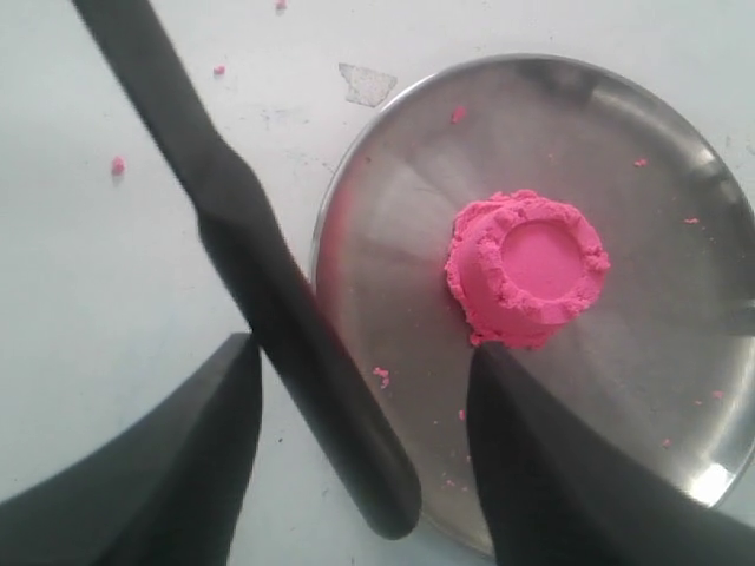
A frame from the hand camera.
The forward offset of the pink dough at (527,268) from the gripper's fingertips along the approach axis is 13 cm.
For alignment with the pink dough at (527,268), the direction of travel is right.
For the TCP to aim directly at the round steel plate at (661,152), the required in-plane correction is 16 cm to the right and 1 cm up.
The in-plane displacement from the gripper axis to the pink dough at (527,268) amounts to 7 cm to the right and 2 cm down.
